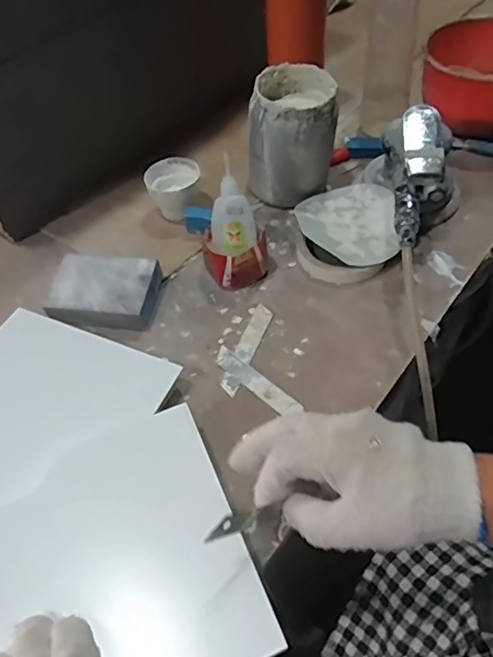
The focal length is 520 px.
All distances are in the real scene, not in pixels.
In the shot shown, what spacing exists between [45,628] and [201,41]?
72.1 cm

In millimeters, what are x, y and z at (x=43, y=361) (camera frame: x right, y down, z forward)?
(-175, 29, 447)

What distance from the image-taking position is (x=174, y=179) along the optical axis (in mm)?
592

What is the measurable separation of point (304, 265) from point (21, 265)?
1.009ft

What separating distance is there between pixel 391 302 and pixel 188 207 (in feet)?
0.793

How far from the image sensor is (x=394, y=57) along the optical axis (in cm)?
61.4

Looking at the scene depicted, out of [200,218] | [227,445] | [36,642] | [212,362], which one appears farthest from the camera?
[200,218]

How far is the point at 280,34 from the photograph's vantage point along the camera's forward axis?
0.616 meters

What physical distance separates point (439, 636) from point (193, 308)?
1.128ft

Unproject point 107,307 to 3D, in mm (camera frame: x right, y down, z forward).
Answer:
(-130, -20, 488)

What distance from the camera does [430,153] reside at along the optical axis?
510 millimetres

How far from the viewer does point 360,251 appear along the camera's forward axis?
526mm

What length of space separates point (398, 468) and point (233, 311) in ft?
0.825

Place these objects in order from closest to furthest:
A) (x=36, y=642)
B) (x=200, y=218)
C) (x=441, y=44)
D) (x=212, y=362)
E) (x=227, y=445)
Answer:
(x=36, y=642), (x=227, y=445), (x=212, y=362), (x=200, y=218), (x=441, y=44)

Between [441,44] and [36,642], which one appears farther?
[441,44]

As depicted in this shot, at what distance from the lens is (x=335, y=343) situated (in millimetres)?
479

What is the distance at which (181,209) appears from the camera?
57.3 cm

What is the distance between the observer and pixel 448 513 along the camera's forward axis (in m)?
0.291

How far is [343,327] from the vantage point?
1.606 feet

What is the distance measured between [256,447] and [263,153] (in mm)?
336

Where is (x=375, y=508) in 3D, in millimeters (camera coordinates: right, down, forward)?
(74, 103, 297)

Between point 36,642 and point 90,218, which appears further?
point 90,218
